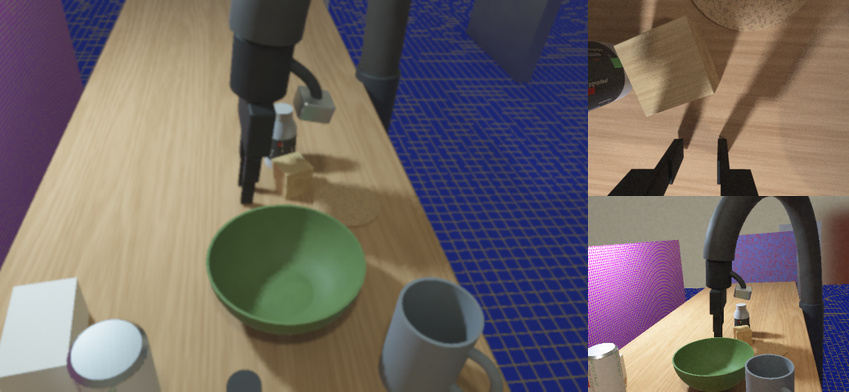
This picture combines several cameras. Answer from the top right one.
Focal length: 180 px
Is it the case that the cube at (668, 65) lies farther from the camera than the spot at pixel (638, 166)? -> No
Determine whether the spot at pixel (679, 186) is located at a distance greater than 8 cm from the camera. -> Yes
